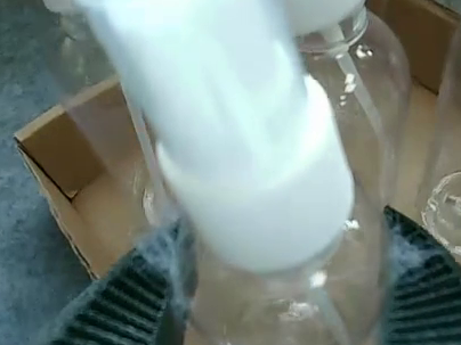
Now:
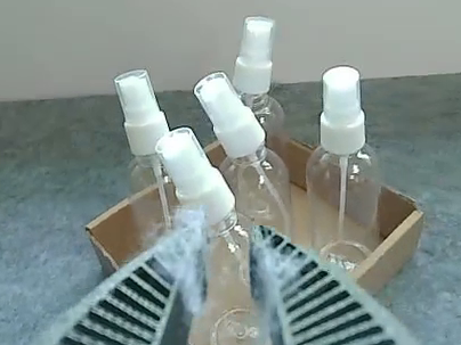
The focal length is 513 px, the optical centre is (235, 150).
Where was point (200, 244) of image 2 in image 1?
moved
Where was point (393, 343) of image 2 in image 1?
on the gripper
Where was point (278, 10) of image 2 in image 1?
out of view
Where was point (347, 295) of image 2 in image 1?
on the gripper
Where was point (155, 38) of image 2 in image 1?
out of view
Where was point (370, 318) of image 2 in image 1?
on the gripper
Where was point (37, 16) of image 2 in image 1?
out of view
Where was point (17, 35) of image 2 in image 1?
out of view
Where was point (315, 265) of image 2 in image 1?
on the gripper
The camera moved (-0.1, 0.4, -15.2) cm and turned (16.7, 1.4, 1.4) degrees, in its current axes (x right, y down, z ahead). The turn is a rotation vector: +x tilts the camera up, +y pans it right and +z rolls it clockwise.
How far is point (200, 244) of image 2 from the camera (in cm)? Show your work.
Match in image 1: it moved, so can't triangulate
Depth by eye: about 11.1 cm
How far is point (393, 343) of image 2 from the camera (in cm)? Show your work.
Match in image 1: it moves with the camera, so can't triangulate
Depth by eye: about 8.9 cm
